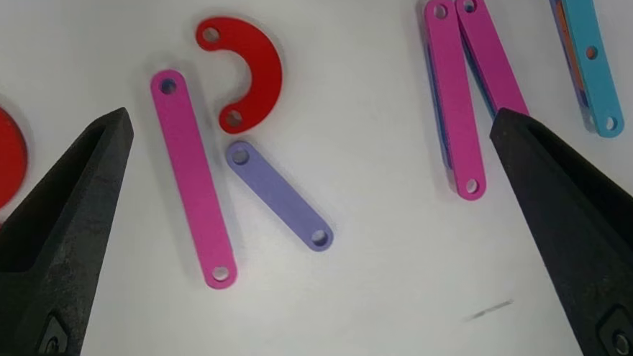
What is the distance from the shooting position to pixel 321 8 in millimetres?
279

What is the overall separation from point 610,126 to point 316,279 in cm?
22.9

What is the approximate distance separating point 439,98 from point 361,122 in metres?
0.051

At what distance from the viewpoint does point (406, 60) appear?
0.297 meters

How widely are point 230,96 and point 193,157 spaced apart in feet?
0.142

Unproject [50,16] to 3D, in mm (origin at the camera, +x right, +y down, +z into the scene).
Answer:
(-149, -91, 242)

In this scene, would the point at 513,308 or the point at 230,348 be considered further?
the point at 513,308

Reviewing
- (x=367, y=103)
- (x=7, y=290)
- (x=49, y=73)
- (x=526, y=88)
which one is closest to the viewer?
(x=7, y=290)

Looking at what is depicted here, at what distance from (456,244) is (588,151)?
117mm

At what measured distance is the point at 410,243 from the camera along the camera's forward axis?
0.315 m

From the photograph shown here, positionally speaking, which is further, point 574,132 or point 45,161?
point 574,132

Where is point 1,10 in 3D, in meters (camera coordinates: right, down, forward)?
(-0.174, -0.092, 0.236)

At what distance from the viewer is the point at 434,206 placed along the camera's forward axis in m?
0.315

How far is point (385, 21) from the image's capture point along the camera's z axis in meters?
0.290

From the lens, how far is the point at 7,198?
245 millimetres

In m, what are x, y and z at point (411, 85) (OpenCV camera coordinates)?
(0.061, -0.060, 0.300)

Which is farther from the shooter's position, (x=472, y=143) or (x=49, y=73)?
(x=472, y=143)

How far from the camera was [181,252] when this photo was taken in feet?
0.915

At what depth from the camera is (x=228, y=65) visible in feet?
0.886

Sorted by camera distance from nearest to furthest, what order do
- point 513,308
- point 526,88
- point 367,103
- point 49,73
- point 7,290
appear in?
1. point 7,290
2. point 49,73
3. point 367,103
4. point 526,88
5. point 513,308

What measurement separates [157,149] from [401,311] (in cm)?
19.0

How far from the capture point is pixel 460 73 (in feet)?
0.967

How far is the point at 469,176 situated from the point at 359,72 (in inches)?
3.83
